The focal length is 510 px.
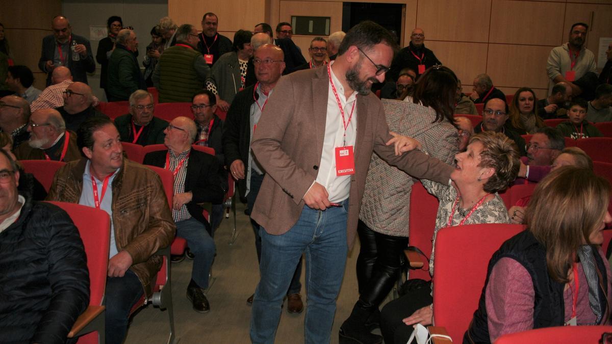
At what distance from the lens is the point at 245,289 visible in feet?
12.1

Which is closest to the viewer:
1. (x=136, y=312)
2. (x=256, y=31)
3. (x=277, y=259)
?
(x=277, y=259)

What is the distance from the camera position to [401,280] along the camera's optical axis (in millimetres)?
2955

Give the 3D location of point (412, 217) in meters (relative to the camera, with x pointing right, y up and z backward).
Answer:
(0.56, -0.24, -2.70)

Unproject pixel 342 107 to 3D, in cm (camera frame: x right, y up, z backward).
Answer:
(16, 28, -218)

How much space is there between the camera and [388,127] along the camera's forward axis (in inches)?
103

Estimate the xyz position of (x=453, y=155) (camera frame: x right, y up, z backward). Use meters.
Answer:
(0.78, 0.09, -2.70)

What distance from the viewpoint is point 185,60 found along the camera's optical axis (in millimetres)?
5707

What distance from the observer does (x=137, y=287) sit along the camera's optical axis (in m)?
2.53

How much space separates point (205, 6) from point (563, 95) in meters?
5.69

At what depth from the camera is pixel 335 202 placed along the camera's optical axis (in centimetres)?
221

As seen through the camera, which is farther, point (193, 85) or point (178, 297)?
point (193, 85)

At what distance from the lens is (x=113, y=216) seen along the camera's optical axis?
2.57 meters

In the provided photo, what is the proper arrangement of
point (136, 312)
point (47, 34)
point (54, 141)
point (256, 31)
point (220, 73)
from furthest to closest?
point (47, 34) > point (256, 31) > point (220, 73) > point (54, 141) > point (136, 312)

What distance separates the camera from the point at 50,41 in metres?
6.84

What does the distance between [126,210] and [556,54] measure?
25.3 ft

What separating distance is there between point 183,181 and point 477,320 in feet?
7.79

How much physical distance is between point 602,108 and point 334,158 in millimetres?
5953

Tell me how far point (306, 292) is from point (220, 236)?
2.42 metres

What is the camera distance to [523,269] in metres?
1.60

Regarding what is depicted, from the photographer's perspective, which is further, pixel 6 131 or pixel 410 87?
pixel 6 131

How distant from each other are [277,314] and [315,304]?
184 millimetres

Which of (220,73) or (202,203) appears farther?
(220,73)
